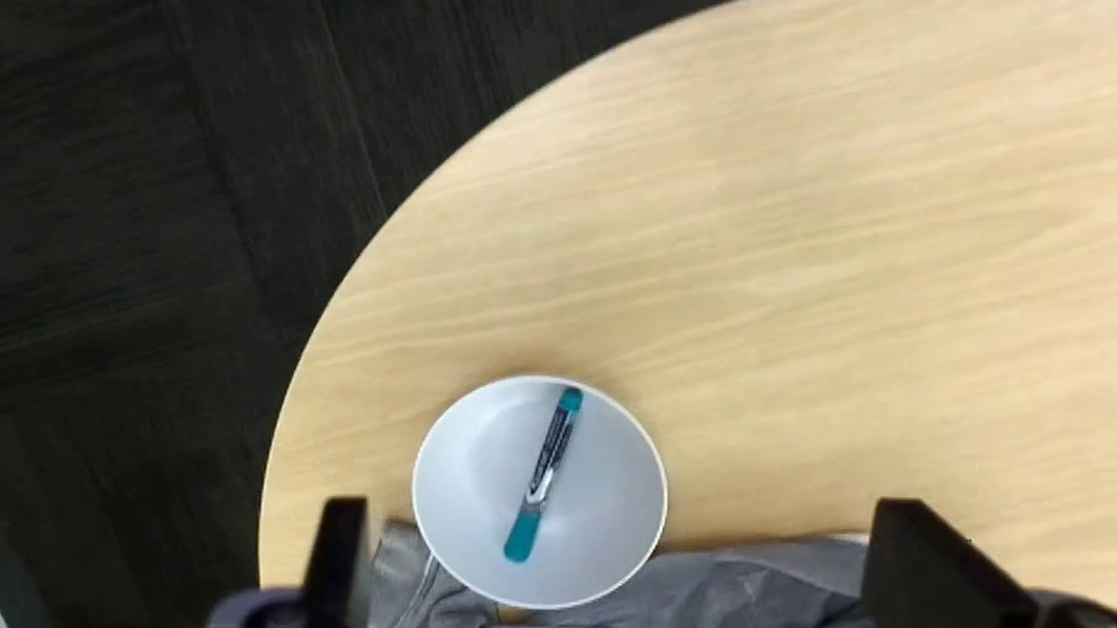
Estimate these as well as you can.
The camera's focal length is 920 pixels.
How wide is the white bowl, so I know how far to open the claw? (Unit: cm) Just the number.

17.3

